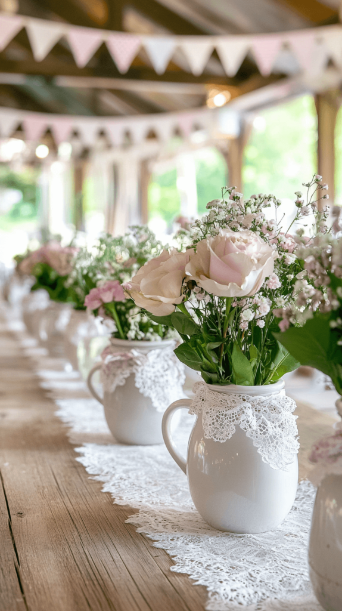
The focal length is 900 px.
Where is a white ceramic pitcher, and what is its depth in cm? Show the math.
Location: (234, 474)
Opposite edges: (183, 399), (270, 528)
Apparent size = √((270 - 183)² + (528 - 399)²) = 156 px
Real size ≈ 17.8 cm
Distance = focal length · real size / apparent size = 900 · 17.8 / 156 = 102.7 cm
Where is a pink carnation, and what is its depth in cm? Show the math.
Location: (105, 295)
Opposite edges: (84, 304), (122, 287)
Apparent size = √((122 - 84)² + (304 - 287)²) = 42 px
Real size ≈ 6.2 cm
Distance = focal length · real size / apparent size = 900 · 6.2 / 42 = 132.9 cm
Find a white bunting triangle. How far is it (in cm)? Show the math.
Location: (43, 36)
Opposite edges: (34, 58), (51, 21)
Apparent size = √((51 - 34)² + (58 - 21)²) = 41 px
Real size ≈ 16.2 cm
Distance = focal length · real size / apparent size = 900 · 16.2 / 41 = 355.6 cm
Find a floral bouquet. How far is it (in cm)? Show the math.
Location: (230, 287)
Opposite edges: (198, 370), (316, 175)
Apparent size = √((316 - 198)² + (370 - 175)²) = 228 px
Real size ≈ 25.7 cm
Distance = focal length · real size / apparent size = 900 · 25.7 / 228 = 101.4 cm
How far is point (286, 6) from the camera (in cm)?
415.0
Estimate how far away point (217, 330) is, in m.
1.03
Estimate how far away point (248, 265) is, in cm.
93.8
